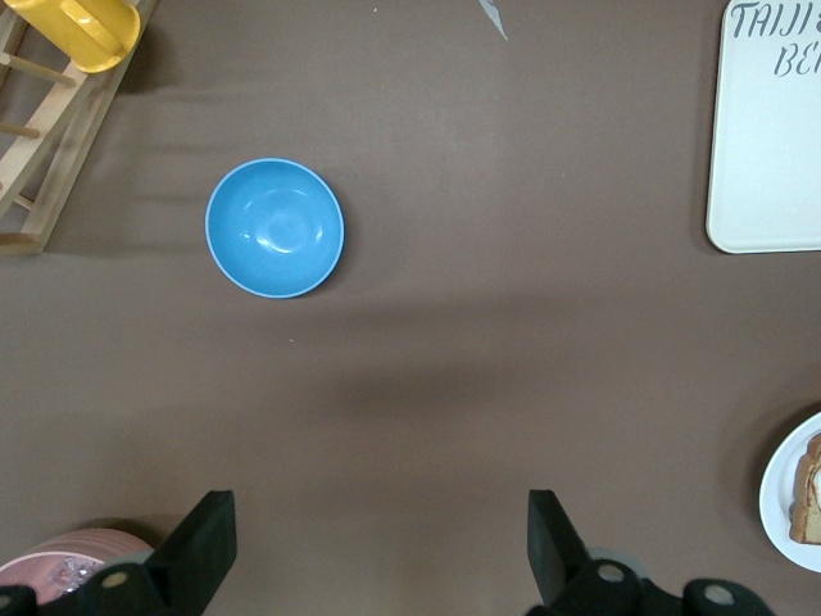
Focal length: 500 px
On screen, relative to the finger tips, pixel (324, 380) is higher.
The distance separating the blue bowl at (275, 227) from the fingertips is 40.9 cm.
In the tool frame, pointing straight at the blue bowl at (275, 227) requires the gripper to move up.
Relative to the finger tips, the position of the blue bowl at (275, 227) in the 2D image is higher.
